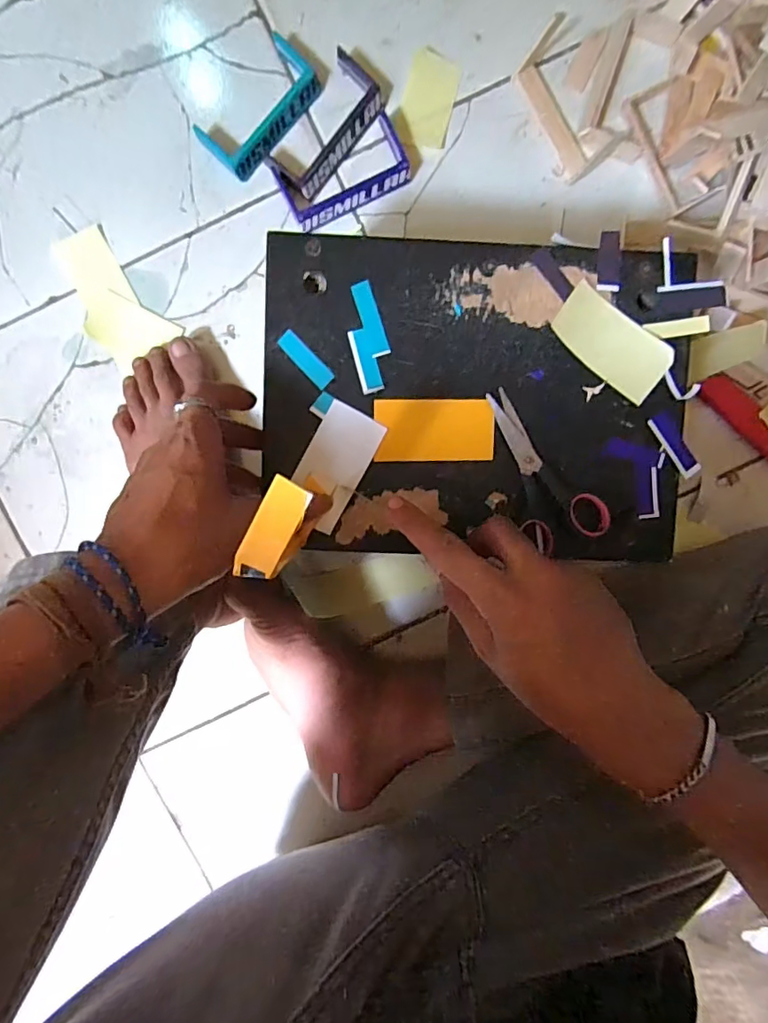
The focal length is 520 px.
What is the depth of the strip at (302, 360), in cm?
33.1
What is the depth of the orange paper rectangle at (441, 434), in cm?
33.6
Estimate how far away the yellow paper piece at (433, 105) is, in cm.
44.3
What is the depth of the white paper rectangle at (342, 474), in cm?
33.7
